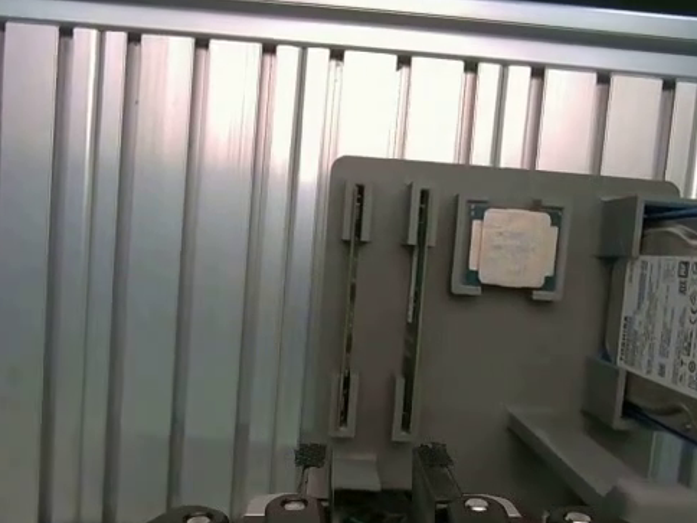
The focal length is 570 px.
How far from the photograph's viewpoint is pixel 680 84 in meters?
0.345

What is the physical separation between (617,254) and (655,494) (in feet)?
0.483

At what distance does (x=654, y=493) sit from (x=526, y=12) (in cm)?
26.9

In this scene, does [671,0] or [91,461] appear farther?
[671,0]

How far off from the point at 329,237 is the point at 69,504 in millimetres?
229

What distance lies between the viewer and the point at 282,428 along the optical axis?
1.114 ft

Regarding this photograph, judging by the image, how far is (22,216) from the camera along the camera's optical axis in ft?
1.101

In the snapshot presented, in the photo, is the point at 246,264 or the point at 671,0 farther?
the point at 671,0

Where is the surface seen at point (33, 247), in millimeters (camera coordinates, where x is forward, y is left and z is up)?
(336, 188, 9)

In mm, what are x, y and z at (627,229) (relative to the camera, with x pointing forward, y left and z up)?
(307, -150, 17)

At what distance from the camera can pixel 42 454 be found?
336 mm

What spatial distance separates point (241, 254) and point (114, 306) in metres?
0.083

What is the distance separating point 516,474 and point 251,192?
0.232 metres

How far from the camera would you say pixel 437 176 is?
1.095ft

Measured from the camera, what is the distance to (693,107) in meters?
0.345

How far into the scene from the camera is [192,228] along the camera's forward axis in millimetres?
339

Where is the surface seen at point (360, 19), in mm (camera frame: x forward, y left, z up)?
(340, -7, 142)

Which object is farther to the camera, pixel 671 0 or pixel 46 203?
pixel 671 0

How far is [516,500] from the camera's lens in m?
0.334

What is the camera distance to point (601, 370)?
1.052ft

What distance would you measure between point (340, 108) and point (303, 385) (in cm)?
16.7
